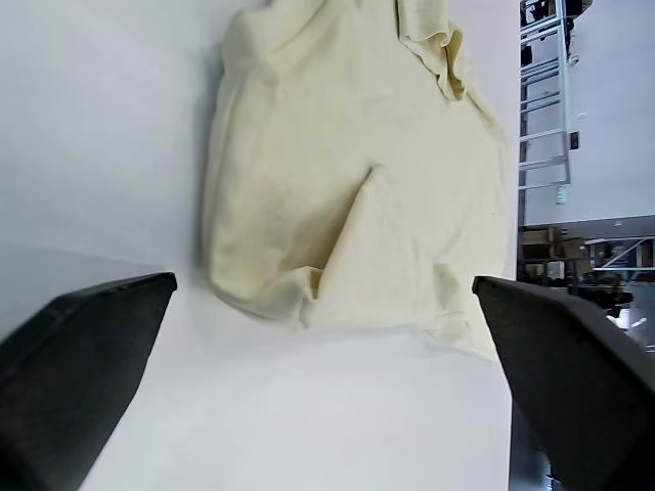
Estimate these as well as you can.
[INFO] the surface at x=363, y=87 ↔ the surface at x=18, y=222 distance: 6 in
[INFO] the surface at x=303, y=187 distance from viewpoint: 5 in
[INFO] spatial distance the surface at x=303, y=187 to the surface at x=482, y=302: 3 in
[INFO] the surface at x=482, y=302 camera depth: 4 in
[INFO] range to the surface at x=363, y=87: 7 in
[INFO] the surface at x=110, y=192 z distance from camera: 4 in
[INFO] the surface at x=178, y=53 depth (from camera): 4 in
